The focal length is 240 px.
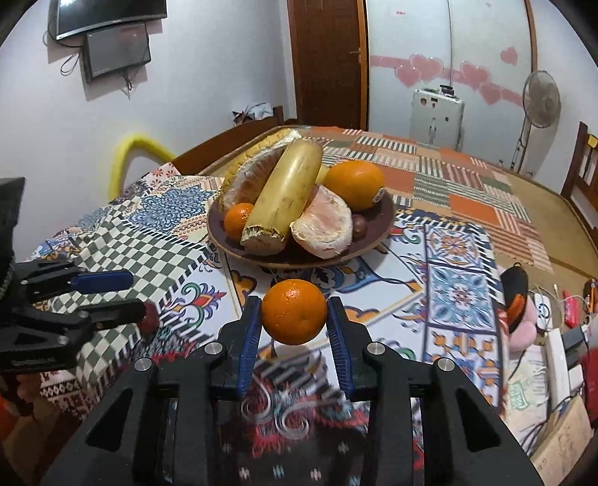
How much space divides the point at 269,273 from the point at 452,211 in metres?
0.614

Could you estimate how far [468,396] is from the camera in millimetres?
46

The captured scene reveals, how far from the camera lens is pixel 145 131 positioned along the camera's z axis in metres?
1.070

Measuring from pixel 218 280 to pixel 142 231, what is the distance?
6.38 inches

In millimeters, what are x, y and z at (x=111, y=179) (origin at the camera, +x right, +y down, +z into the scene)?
(-1016, -352, 958)

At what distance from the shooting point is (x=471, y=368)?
0.383 ft

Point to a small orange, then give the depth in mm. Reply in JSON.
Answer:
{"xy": [294, 311], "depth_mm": 105}

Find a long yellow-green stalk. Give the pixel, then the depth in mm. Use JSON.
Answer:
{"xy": [287, 196], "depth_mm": 175}

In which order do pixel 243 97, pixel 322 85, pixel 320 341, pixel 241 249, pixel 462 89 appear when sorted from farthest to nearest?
pixel 322 85, pixel 243 97, pixel 462 89, pixel 241 249, pixel 320 341

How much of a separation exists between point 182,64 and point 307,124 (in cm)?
179.9

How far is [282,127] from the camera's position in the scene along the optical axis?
1295mm

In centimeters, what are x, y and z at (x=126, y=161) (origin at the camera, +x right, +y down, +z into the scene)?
(-96.6, -46.4, 101.3)

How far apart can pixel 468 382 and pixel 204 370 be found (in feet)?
0.279

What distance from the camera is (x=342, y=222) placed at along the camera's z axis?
0.185 metres

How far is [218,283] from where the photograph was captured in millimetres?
193

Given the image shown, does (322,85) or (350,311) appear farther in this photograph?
(322,85)

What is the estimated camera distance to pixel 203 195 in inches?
13.01

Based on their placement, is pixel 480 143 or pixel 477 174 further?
pixel 480 143

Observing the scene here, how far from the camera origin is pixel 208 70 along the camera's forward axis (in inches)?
51.99

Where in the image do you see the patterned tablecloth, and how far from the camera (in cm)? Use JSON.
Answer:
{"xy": [459, 295], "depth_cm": 16.6}

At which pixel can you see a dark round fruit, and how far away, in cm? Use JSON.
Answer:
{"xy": [359, 226], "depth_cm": 20.2}

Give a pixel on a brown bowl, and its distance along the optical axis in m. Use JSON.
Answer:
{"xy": [379, 238], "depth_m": 0.186}
